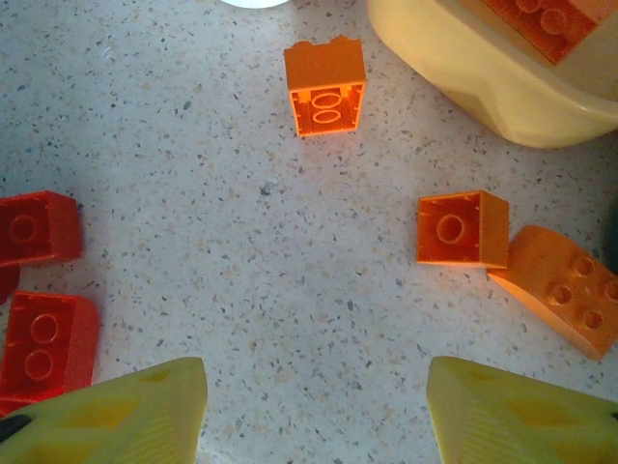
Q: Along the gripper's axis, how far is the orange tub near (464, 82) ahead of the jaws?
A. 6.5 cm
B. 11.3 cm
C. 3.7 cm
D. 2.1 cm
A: B
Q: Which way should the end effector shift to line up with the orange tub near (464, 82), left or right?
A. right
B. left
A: A
